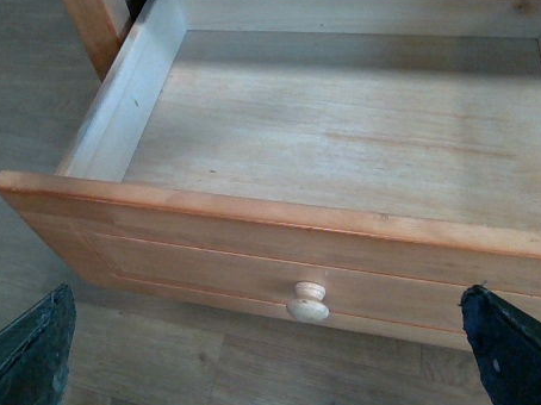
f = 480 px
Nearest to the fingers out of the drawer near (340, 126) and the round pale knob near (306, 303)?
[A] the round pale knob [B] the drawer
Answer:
[A]
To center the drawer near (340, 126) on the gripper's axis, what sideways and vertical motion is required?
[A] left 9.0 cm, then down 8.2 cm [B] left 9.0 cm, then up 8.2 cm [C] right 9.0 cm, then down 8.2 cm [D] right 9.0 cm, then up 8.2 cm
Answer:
[C]
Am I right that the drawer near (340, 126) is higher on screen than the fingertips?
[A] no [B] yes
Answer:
[B]
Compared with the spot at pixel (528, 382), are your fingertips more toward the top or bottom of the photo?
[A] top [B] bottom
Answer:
[A]
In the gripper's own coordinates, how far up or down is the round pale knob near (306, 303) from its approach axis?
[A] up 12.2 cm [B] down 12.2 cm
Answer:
[B]
